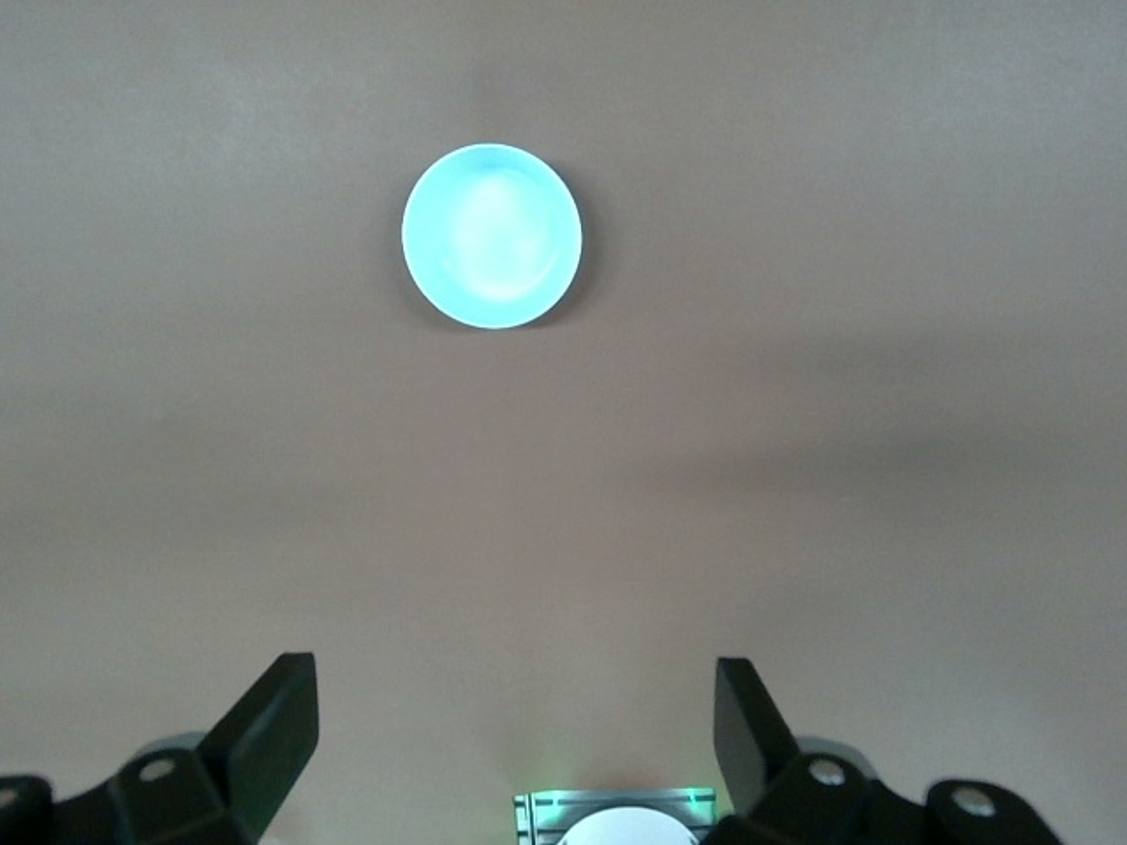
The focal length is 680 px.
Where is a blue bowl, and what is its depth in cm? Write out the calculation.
Position in the image: (493, 236)
Edges: (491, 143), (491, 328)
Span in pixels = 328 - 143 = 185 px
Physical span: about 12.5 cm
Distance = focal length * physical span / span in pixels = 680 * 12.5 / 185 = 45.9 cm
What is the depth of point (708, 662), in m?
0.61
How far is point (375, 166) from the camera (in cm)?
48.6
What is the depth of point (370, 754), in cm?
65.3
